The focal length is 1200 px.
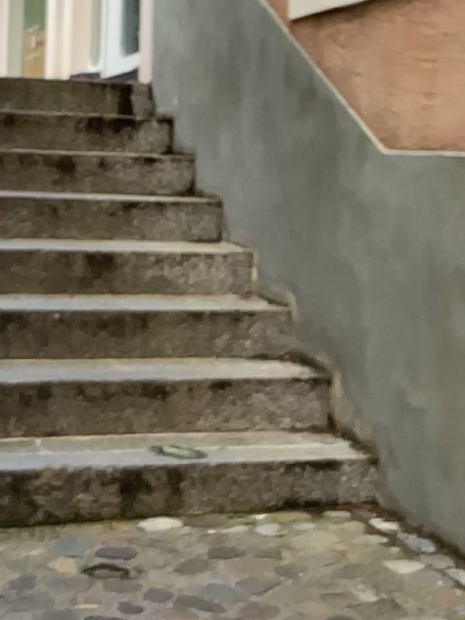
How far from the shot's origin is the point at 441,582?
9.34 feet

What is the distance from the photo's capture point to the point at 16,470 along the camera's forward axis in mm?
3136

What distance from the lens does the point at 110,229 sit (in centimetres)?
433

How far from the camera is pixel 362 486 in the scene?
11.2 ft

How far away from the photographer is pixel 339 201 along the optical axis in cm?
362

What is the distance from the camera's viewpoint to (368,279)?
3498 millimetres

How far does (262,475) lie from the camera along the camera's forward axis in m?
3.41

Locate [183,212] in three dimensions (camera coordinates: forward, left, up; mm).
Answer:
(4525, 182, 364)

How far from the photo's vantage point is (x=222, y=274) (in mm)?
4203

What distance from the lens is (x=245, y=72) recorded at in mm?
4266
